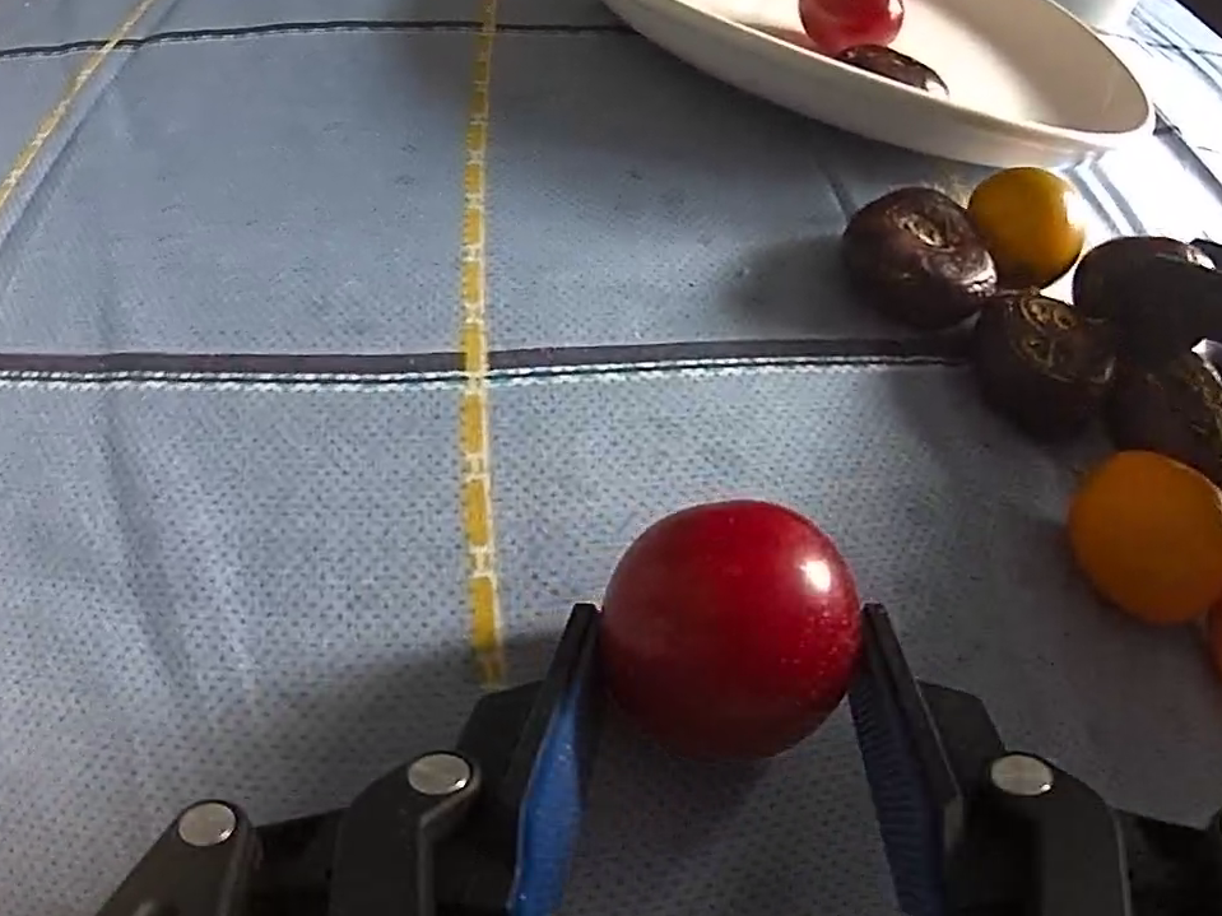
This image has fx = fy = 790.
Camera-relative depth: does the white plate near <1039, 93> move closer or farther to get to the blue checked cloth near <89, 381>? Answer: closer
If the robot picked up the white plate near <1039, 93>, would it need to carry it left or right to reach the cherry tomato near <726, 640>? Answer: left
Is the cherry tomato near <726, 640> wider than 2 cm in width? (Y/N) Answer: Y.
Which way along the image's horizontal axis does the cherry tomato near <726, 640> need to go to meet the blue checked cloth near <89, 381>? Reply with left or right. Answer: left
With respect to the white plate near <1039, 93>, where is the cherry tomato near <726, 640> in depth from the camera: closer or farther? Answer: closer
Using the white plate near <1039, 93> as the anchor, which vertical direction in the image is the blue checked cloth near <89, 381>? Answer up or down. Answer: down
